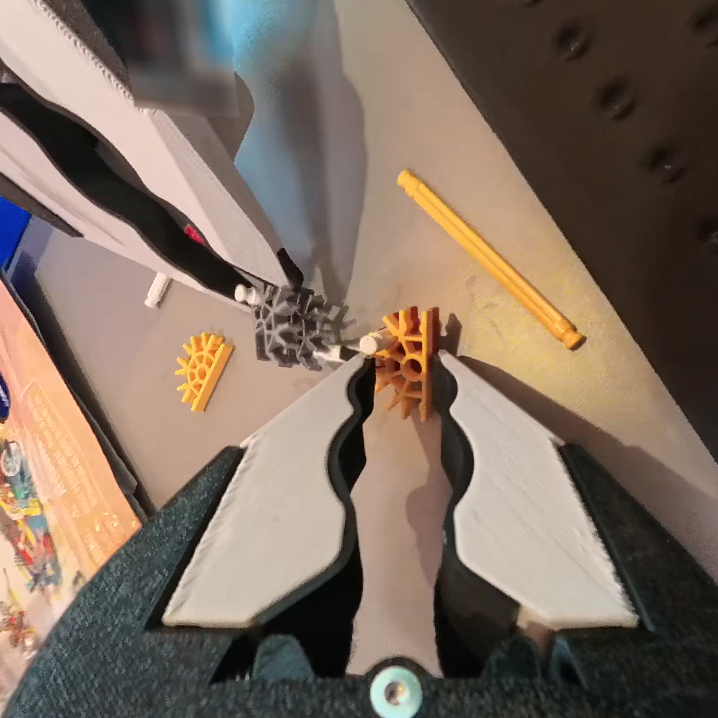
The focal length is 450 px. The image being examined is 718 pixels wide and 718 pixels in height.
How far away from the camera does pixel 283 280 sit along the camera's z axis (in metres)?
0.165

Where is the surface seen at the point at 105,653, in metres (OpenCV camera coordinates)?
(-0.033, 0.039, 0.059)

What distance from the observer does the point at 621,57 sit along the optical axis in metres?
0.116

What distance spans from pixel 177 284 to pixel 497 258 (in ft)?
0.537

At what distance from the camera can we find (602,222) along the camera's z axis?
4.68 inches

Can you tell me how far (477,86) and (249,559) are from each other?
150 mm

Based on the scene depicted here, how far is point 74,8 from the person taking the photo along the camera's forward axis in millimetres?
118

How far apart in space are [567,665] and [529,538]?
0.020 metres

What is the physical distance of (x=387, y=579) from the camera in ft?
0.543

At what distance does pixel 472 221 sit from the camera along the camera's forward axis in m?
0.156

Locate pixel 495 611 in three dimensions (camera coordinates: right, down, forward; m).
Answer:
(0.021, 0.038, 0.062)

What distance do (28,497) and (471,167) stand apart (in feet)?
1.048

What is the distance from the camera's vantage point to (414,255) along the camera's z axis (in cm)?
16.8

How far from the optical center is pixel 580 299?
135mm

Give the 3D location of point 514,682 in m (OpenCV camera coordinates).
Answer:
(0.018, 0.038, 0.047)

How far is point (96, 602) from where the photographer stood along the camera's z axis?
66 millimetres
